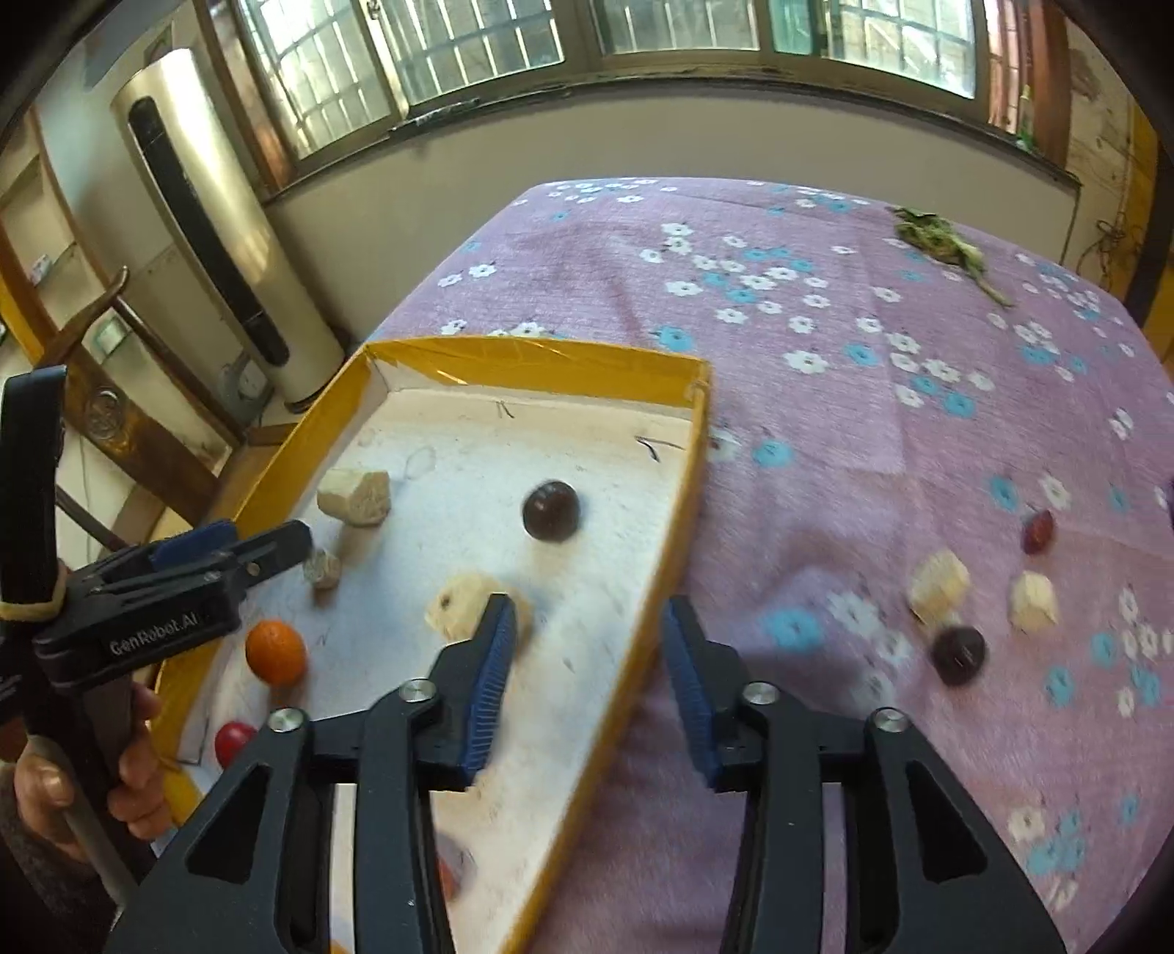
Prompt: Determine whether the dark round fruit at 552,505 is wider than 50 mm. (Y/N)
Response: N

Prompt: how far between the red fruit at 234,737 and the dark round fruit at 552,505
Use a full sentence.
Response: As the crow flies, the red fruit at 234,737 to the dark round fruit at 552,505 is 0.197 m.

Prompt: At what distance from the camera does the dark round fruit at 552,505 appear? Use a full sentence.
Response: The camera is separated from the dark round fruit at 552,505 by 0.192 m.

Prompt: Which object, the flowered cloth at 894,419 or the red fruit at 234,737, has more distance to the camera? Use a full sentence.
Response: Out of the flowered cloth at 894,419 and the red fruit at 234,737, the one further from the camera is the flowered cloth.

